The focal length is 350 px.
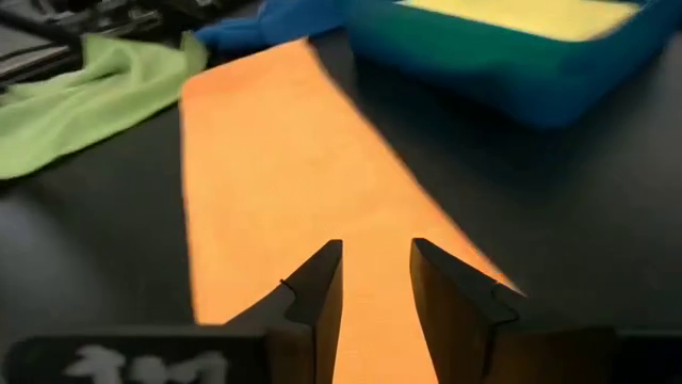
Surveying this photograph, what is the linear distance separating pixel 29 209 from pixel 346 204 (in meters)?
0.286

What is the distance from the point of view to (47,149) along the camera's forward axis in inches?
13.87

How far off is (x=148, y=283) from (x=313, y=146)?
0.492ft

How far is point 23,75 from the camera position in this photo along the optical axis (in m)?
0.505

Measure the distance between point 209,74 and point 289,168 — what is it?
0.714 ft

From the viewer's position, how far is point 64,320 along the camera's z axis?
21.2 centimetres

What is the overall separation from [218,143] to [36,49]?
1.551 ft

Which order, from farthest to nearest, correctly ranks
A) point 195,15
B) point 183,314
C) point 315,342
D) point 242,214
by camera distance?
point 195,15
point 242,214
point 183,314
point 315,342

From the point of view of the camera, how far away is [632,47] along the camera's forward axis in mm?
231

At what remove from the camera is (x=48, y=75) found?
0.504 metres

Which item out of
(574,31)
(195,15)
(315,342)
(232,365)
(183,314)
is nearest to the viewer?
(232,365)

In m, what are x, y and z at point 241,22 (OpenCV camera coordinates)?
(-0.132, -0.225, 0.451)

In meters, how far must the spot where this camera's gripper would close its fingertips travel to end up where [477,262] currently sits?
0.097

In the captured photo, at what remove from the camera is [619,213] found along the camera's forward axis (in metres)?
0.187

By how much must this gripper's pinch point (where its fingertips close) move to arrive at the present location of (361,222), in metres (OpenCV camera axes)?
(0.002, -0.001, 0.107)

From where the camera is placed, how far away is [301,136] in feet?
0.956

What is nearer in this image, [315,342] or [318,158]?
[315,342]

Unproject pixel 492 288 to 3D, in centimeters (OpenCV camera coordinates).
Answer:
(3.1, 1.9, 7.1)

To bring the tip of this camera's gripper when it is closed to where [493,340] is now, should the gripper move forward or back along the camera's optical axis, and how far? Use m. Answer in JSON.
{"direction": "back", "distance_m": 0.051}

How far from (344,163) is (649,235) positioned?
0.594ft

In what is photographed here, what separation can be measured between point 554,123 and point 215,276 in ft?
0.793

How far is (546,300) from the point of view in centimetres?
16.3

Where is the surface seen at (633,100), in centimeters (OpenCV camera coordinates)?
(20.8, -6.7, 24.5)

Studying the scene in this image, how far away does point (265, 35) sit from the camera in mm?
427

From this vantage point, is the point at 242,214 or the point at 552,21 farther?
the point at 552,21

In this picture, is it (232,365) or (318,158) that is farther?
(318,158)

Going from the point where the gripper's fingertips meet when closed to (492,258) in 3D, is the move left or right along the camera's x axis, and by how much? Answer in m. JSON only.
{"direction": "right", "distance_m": 0.069}
